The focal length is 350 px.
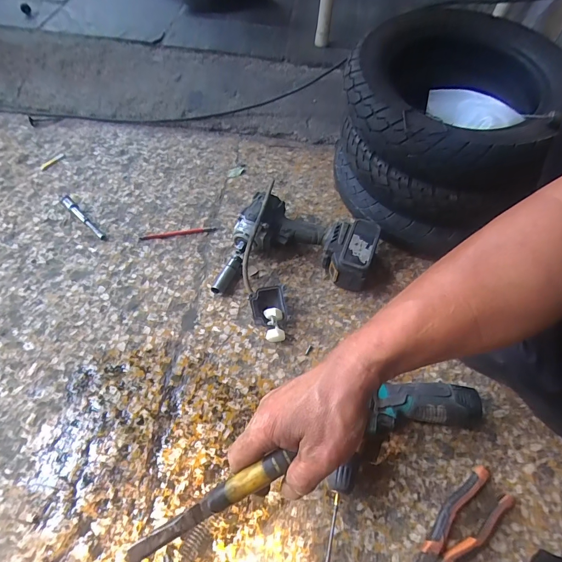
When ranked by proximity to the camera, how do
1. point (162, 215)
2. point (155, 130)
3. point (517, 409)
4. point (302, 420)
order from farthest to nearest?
1. point (155, 130)
2. point (162, 215)
3. point (517, 409)
4. point (302, 420)

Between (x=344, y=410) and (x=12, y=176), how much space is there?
0.82 metres

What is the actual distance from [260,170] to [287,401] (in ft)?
1.97

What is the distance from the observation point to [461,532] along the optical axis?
17.18 inches

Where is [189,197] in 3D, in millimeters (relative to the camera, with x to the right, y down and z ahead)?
(-187, -172, 716)

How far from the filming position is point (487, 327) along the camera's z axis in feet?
0.86

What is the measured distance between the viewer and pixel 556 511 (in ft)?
1.48

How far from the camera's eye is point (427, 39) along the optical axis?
0.58m

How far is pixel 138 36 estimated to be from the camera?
846 mm

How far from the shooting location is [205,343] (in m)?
0.56

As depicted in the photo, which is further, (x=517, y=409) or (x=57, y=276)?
(x=57, y=276)

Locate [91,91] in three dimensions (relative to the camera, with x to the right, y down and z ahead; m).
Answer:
(-0.446, -0.447, 0.821)

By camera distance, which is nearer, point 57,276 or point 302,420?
point 302,420

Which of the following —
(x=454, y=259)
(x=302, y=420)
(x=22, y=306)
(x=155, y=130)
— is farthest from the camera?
(x=155, y=130)

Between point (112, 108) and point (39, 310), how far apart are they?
51.8cm

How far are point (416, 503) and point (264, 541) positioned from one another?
201mm

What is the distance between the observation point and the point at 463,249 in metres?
0.28

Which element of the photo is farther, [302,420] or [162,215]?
[162,215]

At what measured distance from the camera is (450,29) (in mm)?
584

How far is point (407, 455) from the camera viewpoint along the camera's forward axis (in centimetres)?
48.1

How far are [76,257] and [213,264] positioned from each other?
24.5cm

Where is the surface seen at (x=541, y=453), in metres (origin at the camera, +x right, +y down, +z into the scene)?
(0.365, 0.241, 0.486)

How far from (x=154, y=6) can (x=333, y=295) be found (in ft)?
3.07
